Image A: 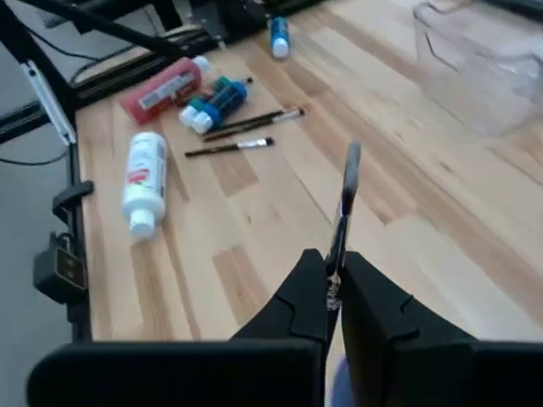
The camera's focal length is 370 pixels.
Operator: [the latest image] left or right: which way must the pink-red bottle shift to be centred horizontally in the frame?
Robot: Right.
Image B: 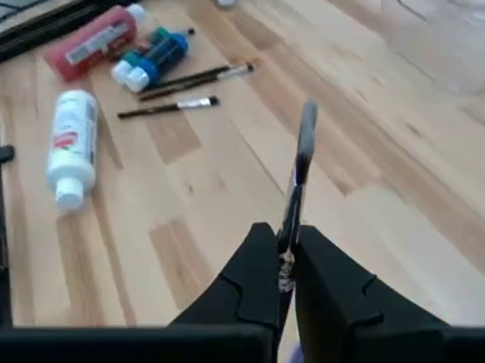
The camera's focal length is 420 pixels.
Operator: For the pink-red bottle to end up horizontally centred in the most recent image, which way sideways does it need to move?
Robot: Right.
